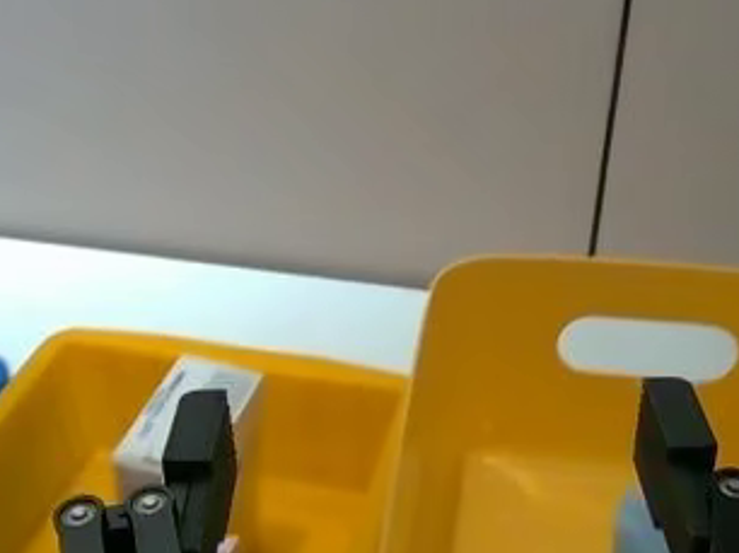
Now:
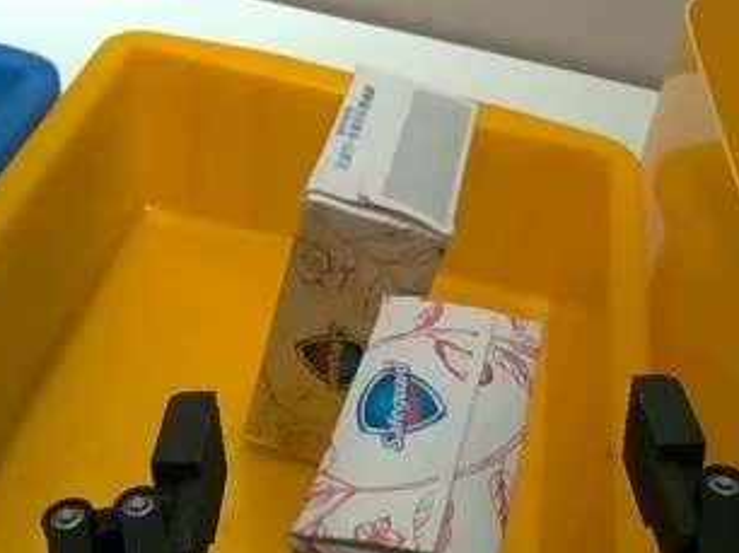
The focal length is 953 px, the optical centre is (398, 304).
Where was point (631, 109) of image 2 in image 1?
hidden
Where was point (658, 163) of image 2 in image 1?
[430, 393]
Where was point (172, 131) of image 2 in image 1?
[99, 396]
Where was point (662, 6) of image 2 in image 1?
[511, 247]
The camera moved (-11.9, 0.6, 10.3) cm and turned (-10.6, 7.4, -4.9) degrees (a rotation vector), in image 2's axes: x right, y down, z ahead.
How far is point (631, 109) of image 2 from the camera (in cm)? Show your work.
Match in image 1: hidden, so can't triangulate
Depth by eye ≈ 45.1 cm
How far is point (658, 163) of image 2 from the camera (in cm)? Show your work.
Match in image 1: (430, 393)
Lens distortion: small
With the camera's turn undone = (430, 393) rotated by (10.6, -7.4, 4.9) degrees = (306, 213)
Parallax in x = 306 - 658 = -352 px
Pixels from centre = 306 - 398 = -92 px
Depth = (focal length · move right - pixels from centre · move ahead) / parallax = (953 · (-11.9) - (-92) · 10.3) / (-352) = (-11340.7 - (-947.6)) / (-352) = -10393.1 / (-352) = 29.5 cm
